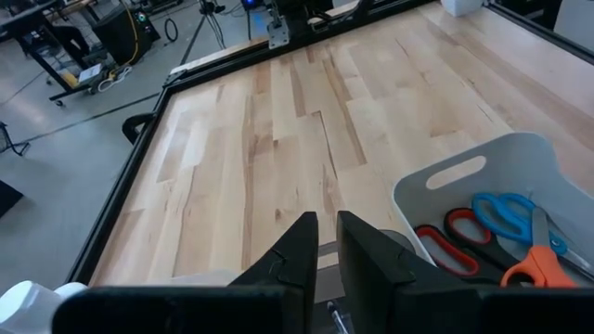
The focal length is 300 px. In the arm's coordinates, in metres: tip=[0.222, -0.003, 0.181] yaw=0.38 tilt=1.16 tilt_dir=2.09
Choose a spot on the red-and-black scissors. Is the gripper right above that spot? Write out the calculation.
Red-and-black scissors: pixel (479, 254)
Where the gripper would land: below the picture
Gap right in the picture ≈ 0.096 m
Gap up in the picture ≈ 0.074 m
Picture right, in the arm's axes = (cos(yaw), sin(yaw)) = (cos(0.38), sin(0.38)) = (0.929, 0.371)
Picture up, in the arm's axes = (-sin(yaw), cos(yaw)) = (-0.371, 0.929)
Move = gap right × picture right + gap up × picture up = 0.096 × (0.929, 0.371) + 0.074 × (-0.371, 0.929) = (0.062, 0.104) m
Goal = tip + move = (0.222, -0.003) + (0.062, 0.104) = (0.284, 0.101) m
Length of the move = √(0.062² + 0.104²) = 0.121 m
Lined up (within 0.02 m)? 0.121 ≥ 0.02, so no
